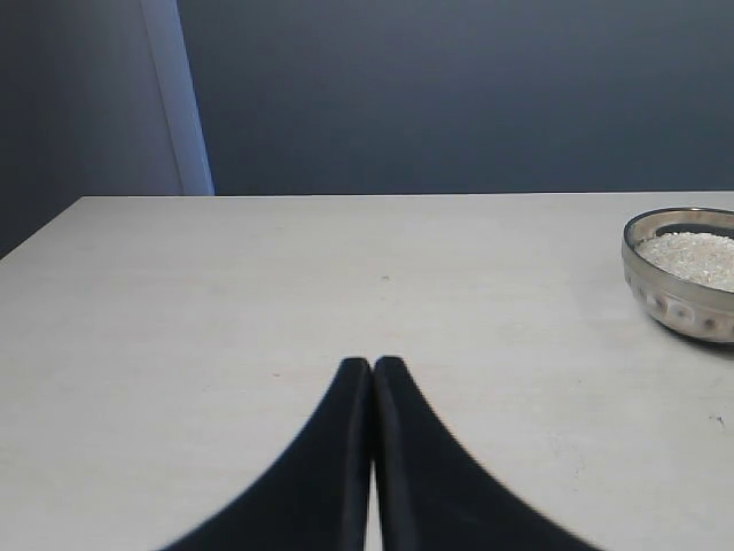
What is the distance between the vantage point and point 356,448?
0.08m

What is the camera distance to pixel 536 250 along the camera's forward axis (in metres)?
0.58

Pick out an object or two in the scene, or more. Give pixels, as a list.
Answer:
- bowl (684,270)

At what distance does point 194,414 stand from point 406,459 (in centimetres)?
35.4

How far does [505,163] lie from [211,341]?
27.09 inches

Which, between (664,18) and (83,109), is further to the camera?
(83,109)

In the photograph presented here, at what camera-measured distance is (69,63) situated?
95.3 cm

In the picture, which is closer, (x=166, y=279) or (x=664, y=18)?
(x=166, y=279)

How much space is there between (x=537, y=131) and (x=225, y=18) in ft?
1.79

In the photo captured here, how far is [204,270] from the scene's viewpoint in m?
0.58

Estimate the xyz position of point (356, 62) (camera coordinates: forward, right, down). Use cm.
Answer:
(93.0, -1.4, -30.8)

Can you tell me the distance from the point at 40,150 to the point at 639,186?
41.80 inches

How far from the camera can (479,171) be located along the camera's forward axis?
101.2cm

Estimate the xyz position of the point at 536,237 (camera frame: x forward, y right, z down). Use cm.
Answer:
(61.0, 18.5, -1.4)

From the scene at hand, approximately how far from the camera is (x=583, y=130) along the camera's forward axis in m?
0.96

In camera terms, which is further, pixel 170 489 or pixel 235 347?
pixel 235 347

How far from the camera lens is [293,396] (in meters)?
0.41

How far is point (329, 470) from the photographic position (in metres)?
0.08
